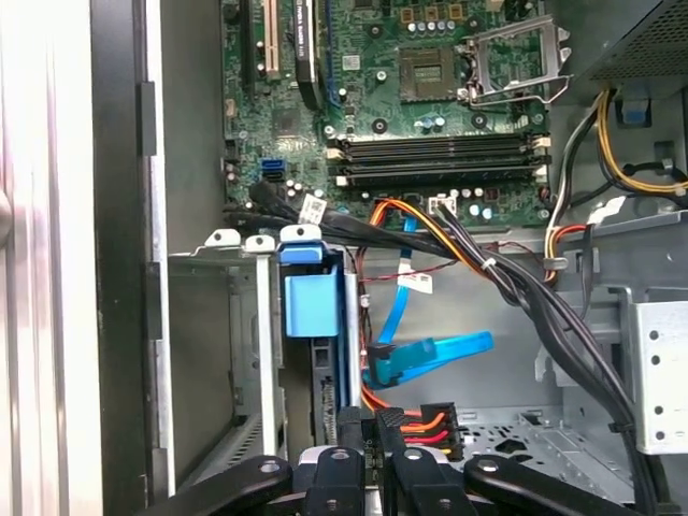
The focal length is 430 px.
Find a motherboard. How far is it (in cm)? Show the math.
Position in the image: (349, 110)
Edges: (224, 115), (546, 115)
Size in the image = 546 - 224 = 322 px
Actual size ≈ 24.3 cm
Distance from the camera = focal length * actual size / size in the image = 430 * 24.3 / 322 = 32.5 cm
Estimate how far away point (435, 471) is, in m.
0.10
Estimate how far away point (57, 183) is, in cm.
35.7
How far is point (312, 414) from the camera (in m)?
0.19
